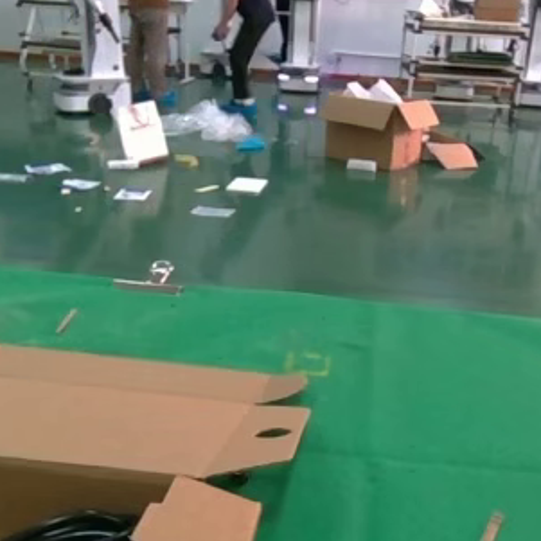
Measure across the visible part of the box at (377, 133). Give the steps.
Real size ≈ 56.8 cm
Opposite edges: (326, 129), (421, 137)
Size in the image = sqrt((421 - 326)^2 + (137 - 129)^2) = 95 px
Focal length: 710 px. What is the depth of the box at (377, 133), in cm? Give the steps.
Distance = focal length * real size / size in the image = 710 * 56.8 / 95 = 424.5 cm
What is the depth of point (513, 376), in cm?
62.5
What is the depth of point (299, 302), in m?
0.746
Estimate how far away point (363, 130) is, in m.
4.128
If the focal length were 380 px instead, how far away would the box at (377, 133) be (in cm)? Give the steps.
Distance = focal length * real size / size in the image = 380 * 56.8 / 95 = 227.2 cm
